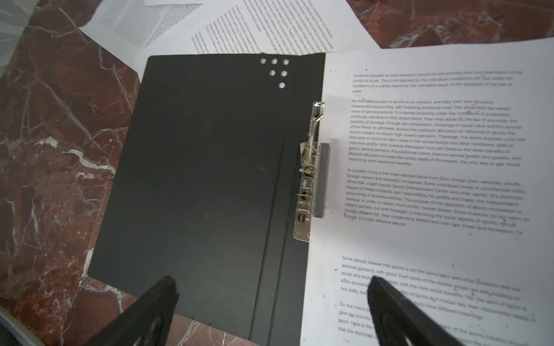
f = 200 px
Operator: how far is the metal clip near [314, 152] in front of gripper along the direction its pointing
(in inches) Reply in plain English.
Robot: The remaining forward travel before the fingers are even with the metal clip near [314, 152] is 5.4 inches.
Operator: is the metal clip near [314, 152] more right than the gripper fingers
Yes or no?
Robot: yes
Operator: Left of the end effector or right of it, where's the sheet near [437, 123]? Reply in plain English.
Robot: Compared with the jaws, the sheet near [437, 123] is off to the right.
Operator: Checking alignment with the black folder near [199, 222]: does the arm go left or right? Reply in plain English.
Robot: To center on the black folder near [199, 222], the arm must translate left.
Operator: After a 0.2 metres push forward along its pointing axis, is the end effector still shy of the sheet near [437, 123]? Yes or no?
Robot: no
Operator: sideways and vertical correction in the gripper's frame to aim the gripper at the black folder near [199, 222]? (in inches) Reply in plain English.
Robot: To center the black folder near [199, 222] on the tool axis, the gripper moves 3.3 inches left and 2.6 inches down.
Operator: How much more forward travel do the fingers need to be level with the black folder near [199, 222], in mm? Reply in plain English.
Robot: Projected onto the approach axis, the distance from the fingertips to the black folder near [199, 222] comes to 125 millimetres.
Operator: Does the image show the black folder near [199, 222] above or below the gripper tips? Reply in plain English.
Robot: The black folder near [199, 222] appears above the gripper tips in the image.
